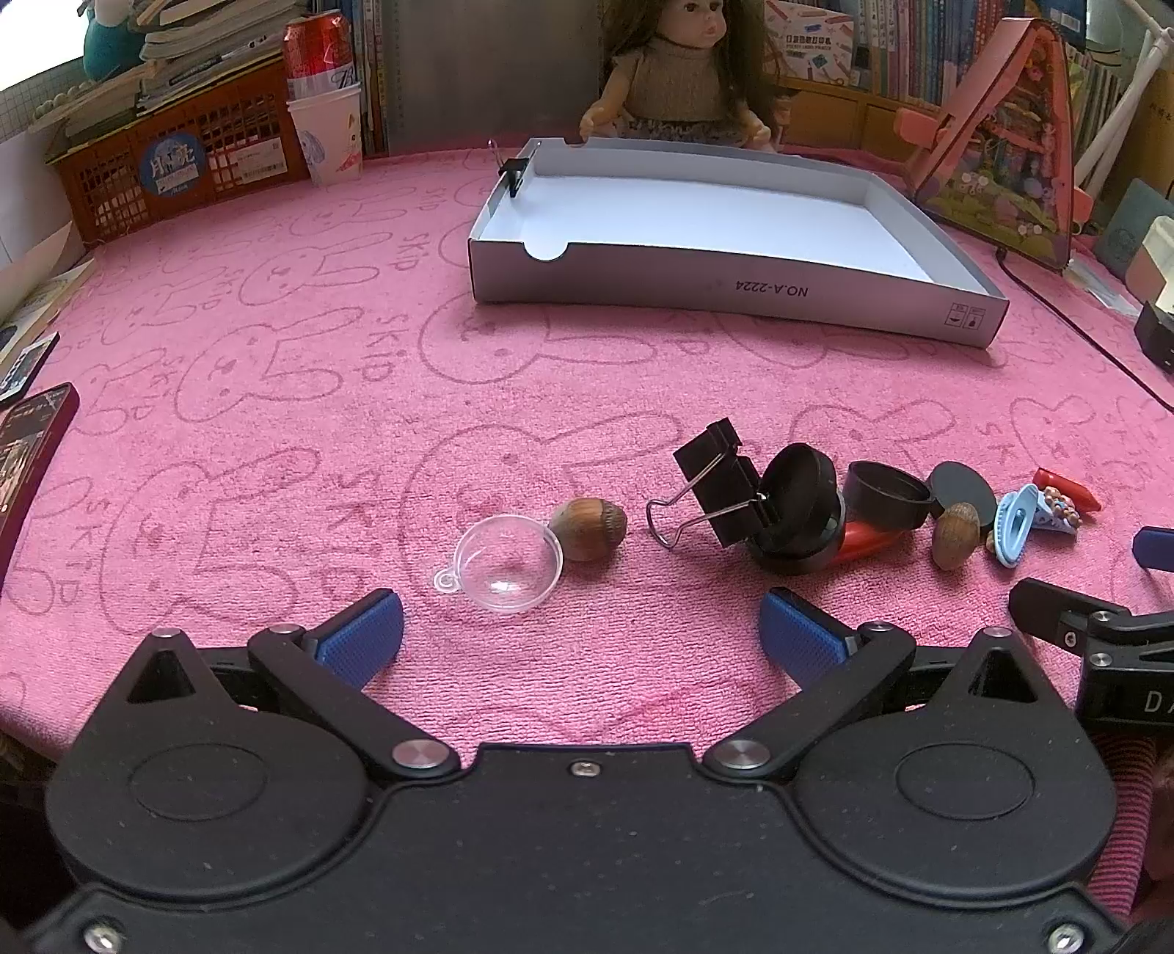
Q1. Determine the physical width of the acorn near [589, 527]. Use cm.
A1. Around 2 cm

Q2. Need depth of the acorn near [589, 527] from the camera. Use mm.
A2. Around 158 mm

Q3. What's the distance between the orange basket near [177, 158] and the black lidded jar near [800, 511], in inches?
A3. Around 28 in

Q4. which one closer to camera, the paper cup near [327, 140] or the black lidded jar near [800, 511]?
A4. The black lidded jar

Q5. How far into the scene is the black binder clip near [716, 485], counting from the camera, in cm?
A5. Around 15 cm

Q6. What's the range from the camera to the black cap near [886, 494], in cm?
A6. Around 16 cm

